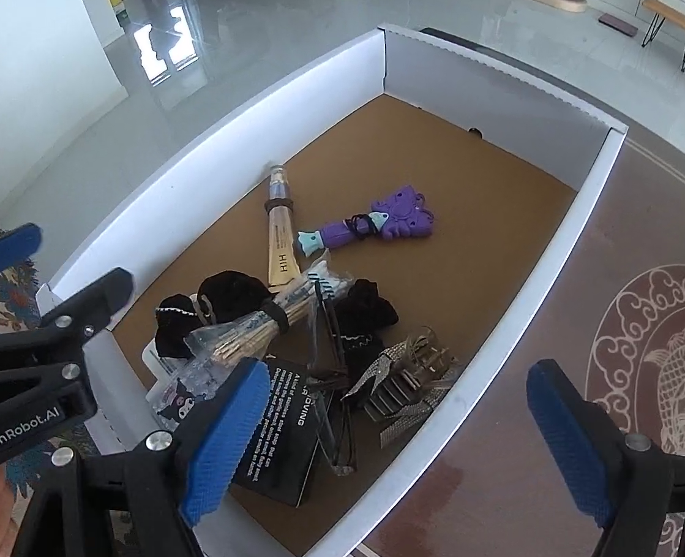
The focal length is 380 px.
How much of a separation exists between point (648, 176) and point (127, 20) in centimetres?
426.9

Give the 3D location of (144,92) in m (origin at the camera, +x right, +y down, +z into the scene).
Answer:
(-1.227, -1.067, 1.834)

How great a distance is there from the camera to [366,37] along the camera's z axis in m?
0.395

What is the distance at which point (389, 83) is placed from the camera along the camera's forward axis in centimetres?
45.7

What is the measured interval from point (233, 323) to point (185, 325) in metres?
0.042

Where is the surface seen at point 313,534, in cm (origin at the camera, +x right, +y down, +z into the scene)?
(-2.9, 20.0, 24.6)

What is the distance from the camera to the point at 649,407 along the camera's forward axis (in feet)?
0.784

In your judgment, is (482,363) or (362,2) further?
(362,2)

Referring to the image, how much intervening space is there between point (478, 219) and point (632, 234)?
182mm

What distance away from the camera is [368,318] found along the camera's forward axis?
312mm

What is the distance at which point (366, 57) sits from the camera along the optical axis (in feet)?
1.356

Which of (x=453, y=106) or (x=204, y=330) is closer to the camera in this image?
(x=204, y=330)

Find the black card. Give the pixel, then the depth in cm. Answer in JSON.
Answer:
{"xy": [282, 432], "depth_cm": 26.7}

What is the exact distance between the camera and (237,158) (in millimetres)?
378

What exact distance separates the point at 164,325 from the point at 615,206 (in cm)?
47.2

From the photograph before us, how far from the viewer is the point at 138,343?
34.6cm

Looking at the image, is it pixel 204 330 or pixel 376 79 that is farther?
pixel 376 79

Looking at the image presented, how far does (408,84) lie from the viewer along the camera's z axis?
0.437m
